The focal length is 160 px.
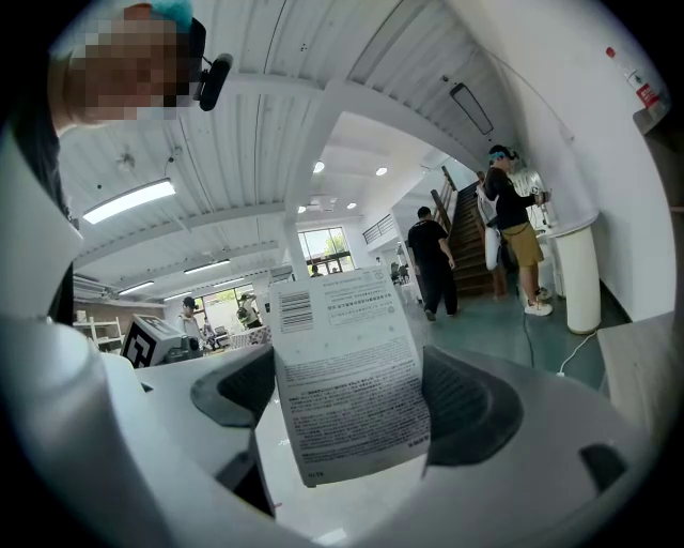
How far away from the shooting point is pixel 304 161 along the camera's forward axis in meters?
1.71

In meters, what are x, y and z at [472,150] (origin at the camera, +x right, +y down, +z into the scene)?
(2.524, -2.367, 2.285)

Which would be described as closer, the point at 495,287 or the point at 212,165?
the point at 212,165

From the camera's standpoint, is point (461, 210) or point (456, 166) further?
point (456, 166)

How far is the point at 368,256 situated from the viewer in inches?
261.48

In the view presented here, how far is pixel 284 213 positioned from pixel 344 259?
3971 mm

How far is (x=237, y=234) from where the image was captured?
3.20 meters

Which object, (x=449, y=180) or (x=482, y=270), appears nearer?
(x=482, y=270)

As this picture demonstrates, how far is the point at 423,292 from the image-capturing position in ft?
9.55

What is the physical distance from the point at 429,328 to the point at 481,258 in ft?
5.81

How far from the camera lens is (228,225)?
8.969ft

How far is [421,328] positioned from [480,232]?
154.5 cm

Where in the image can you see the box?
[347, 368]

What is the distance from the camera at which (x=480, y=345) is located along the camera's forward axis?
1.09 m

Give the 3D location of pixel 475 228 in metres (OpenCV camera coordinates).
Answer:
(2.921, -0.924, 3.047)

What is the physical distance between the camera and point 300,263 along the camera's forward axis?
119.38 inches

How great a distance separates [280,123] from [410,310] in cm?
341.4

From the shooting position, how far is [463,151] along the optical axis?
222.0 centimetres
